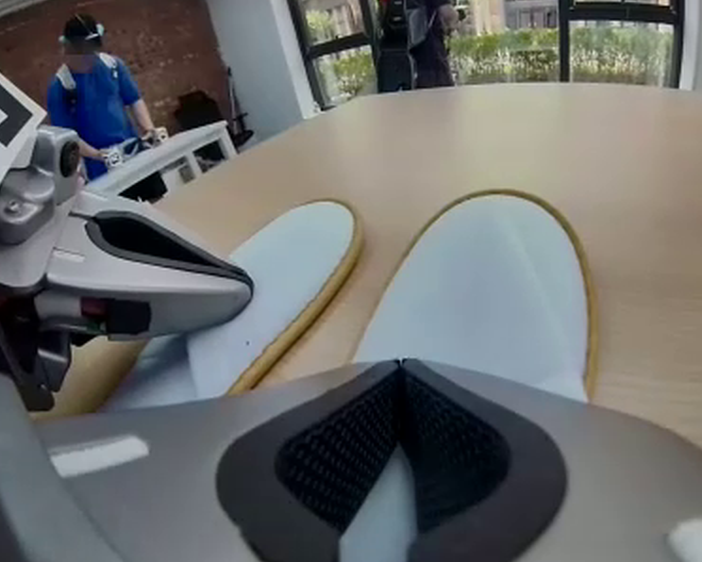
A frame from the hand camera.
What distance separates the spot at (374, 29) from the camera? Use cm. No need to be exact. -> Around 182 cm.
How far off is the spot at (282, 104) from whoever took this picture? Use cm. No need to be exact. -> Around 268 cm.
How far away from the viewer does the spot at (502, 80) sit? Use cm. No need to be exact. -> Around 167 cm.
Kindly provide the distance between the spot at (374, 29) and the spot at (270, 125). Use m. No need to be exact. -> Around 1.64 m.
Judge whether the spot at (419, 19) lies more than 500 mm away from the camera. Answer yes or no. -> Yes.
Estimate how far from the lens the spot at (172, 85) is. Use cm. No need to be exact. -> Around 240 cm.
